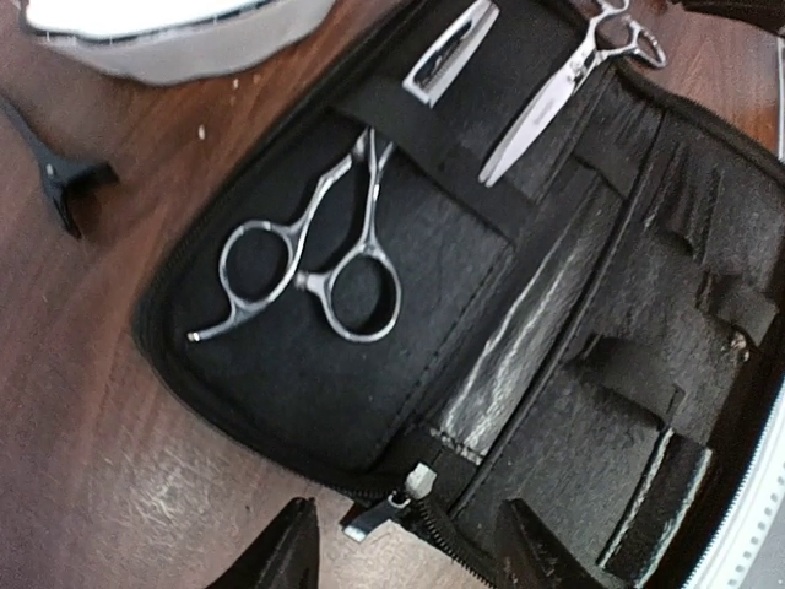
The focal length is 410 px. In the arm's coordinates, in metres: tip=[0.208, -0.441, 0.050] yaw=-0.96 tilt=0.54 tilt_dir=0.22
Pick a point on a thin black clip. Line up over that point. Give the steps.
Thin black clip: at (64, 177)
Spot straight below the gripper: (387, 484)
Gap right in the picture ≈ -0.108 m
Gap up in the picture ≈ 0.094 m
Picture right, in the arm's axes = (cos(yaw), sin(yaw)) = (cos(-0.96), sin(-0.96)) = (0.574, -0.819)
Picture up, in the arm's axes = (-sin(yaw), cos(yaw)) = (0.819, 0.574)
Move = gap right * picture right + gap up * picture up = -0.108 * (0.574, -0.819) + 0.094 * (0.819, 0.574) = (0.015, 0.142) m
Goal = tip + move = (0.208, -0.441) + (0.015, 0.142) = (0.223, -0.299) m
Length of the move = sqrt(0.015^2 + 0.142^2) = 0.143 m
Lined up before moving (within 0.02 m)? 0.143 >= 0.02, so no
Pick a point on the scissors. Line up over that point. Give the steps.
Scissors: at (562, 86)
Spot straight below the gripper: (387, 484)
Gap right in the picture ≈ 0.068 m
Gap up in the picture ≈ 0.145 m
Picture right, in the arm's axes = (cos(yaw), sin(yaw)) = (cos(-0.96), sin(-0.96)) = (0.574, -0.819)
Picture up, in the arm's axes = (-sin(yaw), cos(yaw)) = (0.819, 0.574)
Move = gap right * picture right + gap up * picture up = 0.068 * (0.574, -0.819) + 0.145 * (0.819, 0.574) = (0.158, 0.028) m
Goal = tip + move = (0.208, -0.441) + (0.158, 0.028) = (0.366, -0.413) m
Length of the move = sqrt(0.158^2 + 0.028^2) = 0.160 m
Lined up before moving (within 0.02 m)? 0.160 >= 0.02, so no
